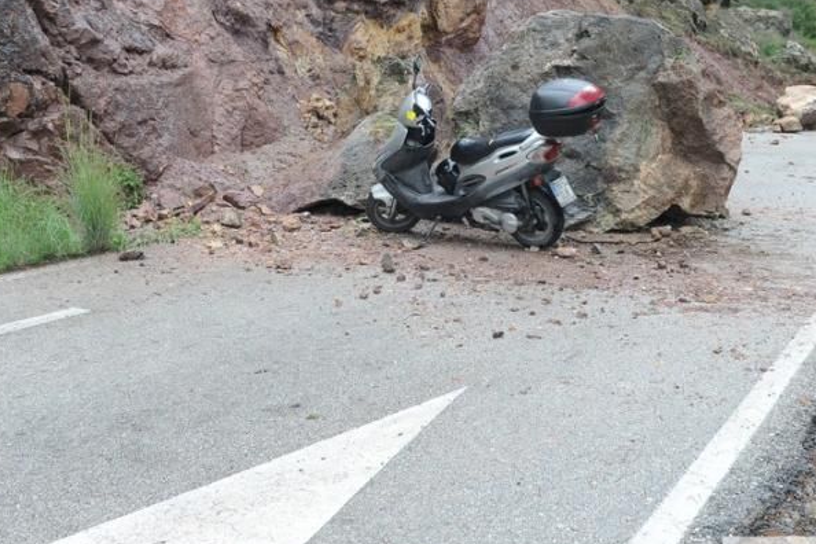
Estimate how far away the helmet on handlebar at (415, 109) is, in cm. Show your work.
Endpoints: (418, 86), (417, 126)
True size ~ 34.4 cm
Size in the image = sqrt((418 - 417)**2 + (126 - 86)**2) = 40 px
Focal length ~ 900 px
Depth = focal length * true size / size in the image = 900 * 34.4 / 40 = 774.0 cm
